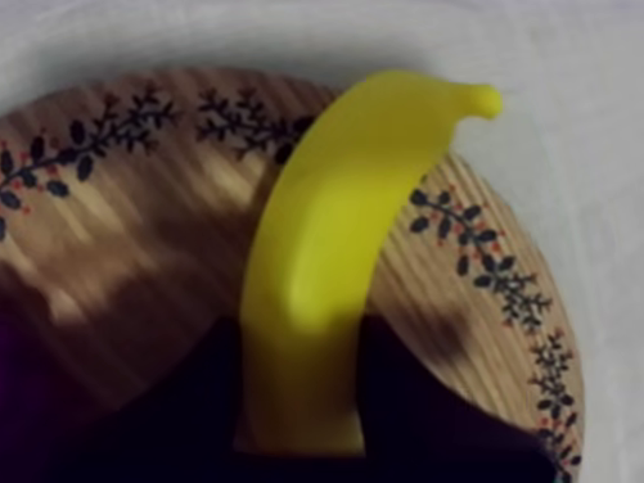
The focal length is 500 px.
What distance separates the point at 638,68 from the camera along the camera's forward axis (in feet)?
0.694

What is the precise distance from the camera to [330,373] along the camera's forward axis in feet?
0.428

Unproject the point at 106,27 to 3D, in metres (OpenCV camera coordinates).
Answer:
(-0.070, -0.070, 0.141)

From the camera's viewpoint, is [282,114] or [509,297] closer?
[282,114]

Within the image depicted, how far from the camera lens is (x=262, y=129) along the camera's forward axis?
151mm

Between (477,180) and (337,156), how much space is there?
6.3 cm

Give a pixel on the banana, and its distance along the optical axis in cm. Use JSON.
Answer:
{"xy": [350, 244], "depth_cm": 13.1}

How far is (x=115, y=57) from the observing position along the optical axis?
0.142m

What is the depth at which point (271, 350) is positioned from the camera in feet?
0.420

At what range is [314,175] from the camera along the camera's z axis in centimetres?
13.1

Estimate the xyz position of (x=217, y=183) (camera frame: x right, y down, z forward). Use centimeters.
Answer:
(-3.1, -1.8, 14.8)

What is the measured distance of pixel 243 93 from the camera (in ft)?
0.487

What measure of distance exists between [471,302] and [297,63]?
102 millimetres

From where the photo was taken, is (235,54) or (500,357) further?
(500,357)

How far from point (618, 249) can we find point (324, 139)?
0.157m

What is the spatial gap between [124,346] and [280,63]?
0.104m

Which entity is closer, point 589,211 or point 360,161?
point 360,161

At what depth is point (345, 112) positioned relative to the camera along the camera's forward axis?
0.448ft
